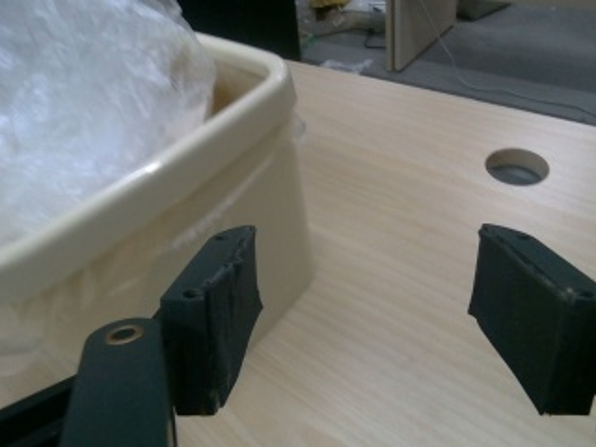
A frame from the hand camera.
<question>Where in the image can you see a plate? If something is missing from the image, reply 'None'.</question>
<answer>None</answer>
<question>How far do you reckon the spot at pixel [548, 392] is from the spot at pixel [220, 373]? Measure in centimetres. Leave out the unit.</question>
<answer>5.9</answer>
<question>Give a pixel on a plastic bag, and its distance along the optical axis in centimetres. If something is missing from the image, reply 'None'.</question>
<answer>[66, 103], 19.0 cm</answer>
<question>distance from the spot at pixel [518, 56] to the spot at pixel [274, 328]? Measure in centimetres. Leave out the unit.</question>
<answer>184.1</answer>
